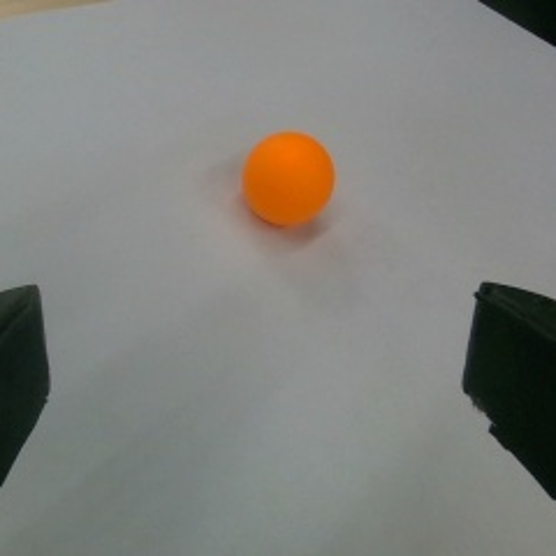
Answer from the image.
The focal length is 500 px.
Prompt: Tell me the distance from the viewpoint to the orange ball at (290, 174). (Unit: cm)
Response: 20.5

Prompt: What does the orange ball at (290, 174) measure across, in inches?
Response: 1.4

